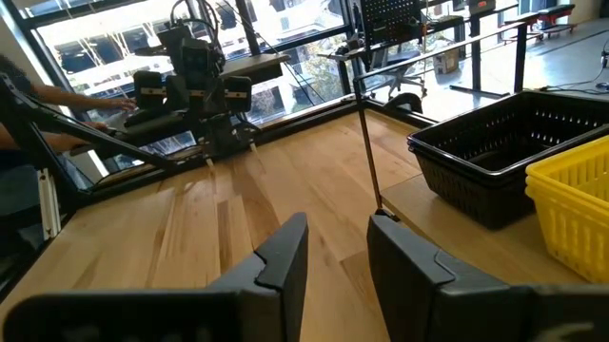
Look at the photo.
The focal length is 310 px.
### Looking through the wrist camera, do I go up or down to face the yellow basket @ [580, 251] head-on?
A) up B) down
B

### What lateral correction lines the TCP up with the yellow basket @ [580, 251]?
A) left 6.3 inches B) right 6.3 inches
B

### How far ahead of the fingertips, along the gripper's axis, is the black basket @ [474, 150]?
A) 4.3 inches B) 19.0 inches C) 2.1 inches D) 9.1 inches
D

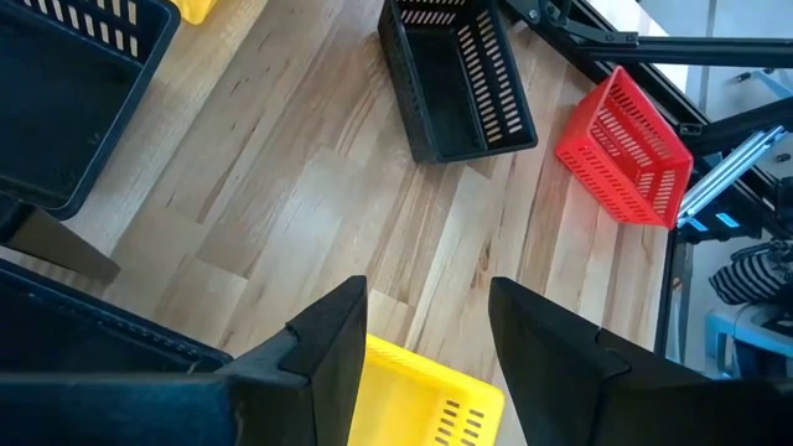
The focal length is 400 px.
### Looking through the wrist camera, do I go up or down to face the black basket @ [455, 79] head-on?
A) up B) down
A

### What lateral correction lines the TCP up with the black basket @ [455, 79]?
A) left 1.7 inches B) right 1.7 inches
B

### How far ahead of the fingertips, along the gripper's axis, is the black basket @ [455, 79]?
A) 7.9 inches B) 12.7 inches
B

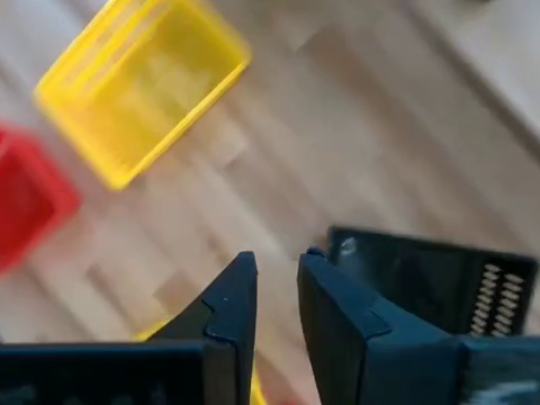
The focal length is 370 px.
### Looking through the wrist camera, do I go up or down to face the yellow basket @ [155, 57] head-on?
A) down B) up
B

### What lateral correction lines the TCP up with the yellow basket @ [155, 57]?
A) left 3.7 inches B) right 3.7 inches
A

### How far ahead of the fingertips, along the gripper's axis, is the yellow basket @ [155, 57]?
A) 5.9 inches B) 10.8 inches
B

